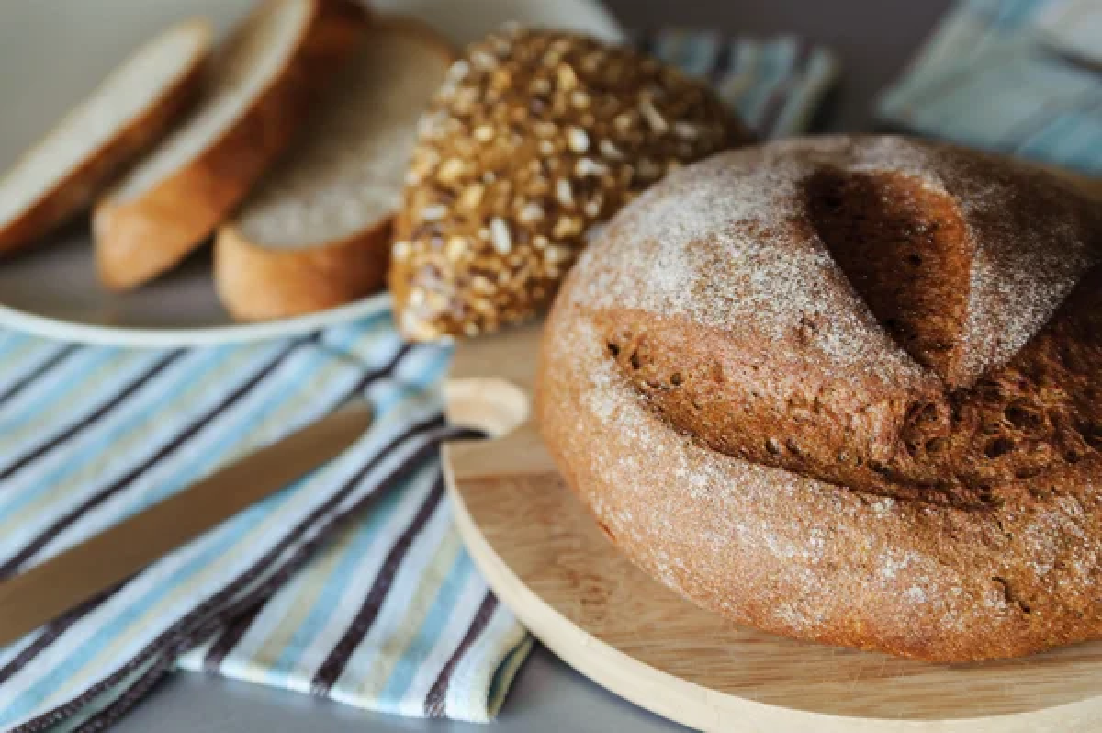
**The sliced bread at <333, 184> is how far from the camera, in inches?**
~19.9 inches.

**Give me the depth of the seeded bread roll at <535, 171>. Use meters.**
~0.440 meters.

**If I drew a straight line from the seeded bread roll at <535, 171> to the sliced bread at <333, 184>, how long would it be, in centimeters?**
~9.1 centimeters.

